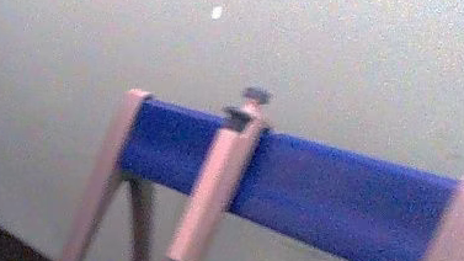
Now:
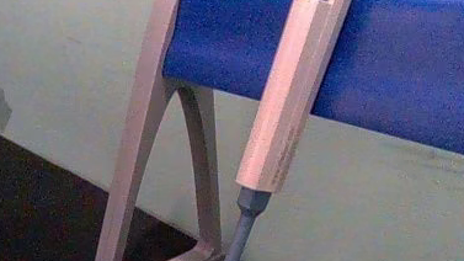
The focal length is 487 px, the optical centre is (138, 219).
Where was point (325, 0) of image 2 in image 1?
[241, 134]
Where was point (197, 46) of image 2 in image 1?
[147, 149]
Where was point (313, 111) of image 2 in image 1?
[228, 210]
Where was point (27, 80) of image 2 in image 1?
out of view
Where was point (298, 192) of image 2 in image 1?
out of view
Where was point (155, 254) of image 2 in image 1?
out of view
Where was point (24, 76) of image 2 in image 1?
out of view
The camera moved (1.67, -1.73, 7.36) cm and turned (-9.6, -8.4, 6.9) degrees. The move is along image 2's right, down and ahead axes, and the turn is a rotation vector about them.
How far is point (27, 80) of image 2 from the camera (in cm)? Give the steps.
Same point in image 1: out of view, so can't triangulate
Estimated depth ≈ 73.7 cm
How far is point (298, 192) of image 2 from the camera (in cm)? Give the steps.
Same point in image 1: out of view, so can't triangulate
Estimated depth ≈ 44.1 cm
